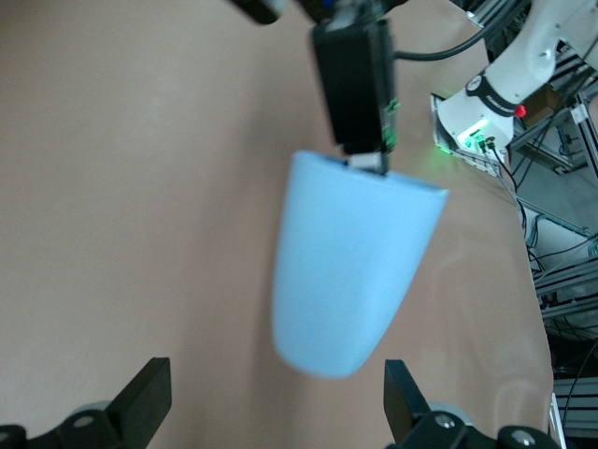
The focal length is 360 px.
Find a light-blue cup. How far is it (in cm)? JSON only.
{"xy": [358, 228], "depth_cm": 23.0}
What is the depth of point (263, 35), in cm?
76.0
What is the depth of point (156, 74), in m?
0.598
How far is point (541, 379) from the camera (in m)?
0.680
